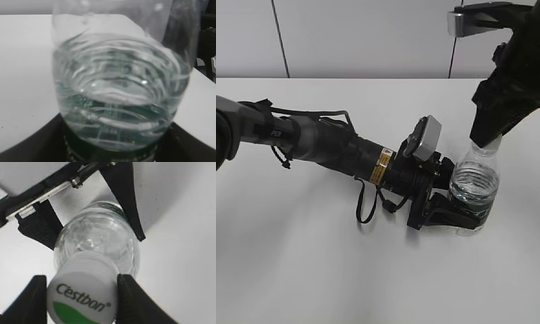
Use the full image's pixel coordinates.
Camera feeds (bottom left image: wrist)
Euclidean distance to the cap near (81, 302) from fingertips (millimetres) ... 17
